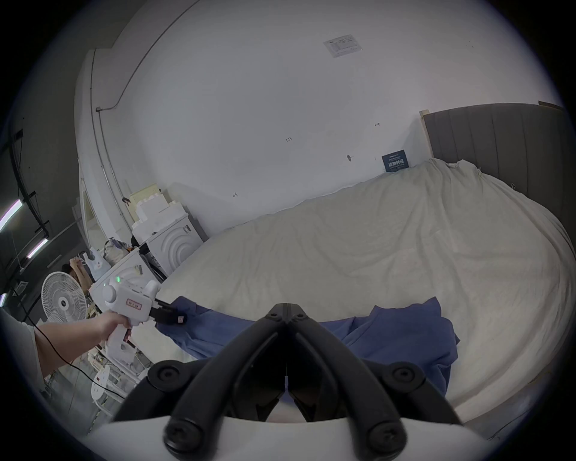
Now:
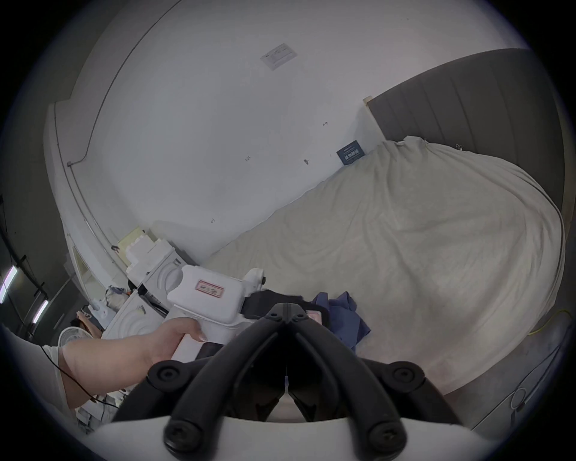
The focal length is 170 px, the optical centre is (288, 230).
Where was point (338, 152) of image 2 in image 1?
[383, 157]
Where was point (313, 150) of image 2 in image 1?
[359, 148]
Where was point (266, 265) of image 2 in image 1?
[294, 255]
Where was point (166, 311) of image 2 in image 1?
[164, 277]
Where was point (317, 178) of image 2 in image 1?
[356, 177]
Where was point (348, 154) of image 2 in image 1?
[393, 162]
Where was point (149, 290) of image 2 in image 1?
[151, 251]
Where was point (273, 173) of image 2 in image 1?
[312, 161]
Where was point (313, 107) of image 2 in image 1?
[369, 105]
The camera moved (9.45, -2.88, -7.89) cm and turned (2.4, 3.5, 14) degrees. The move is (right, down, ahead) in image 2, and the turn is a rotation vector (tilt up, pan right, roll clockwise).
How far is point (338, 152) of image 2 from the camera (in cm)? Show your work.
Same point in image 1: (383, 157)
Lens distortion: too large to triangulate
Estimated depth: about 110.8 cm
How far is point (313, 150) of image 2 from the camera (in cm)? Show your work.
Same point in image 1: (359, 148)
Lens distortion: too large to triangulate
Estimated depth: about 112.2 cm
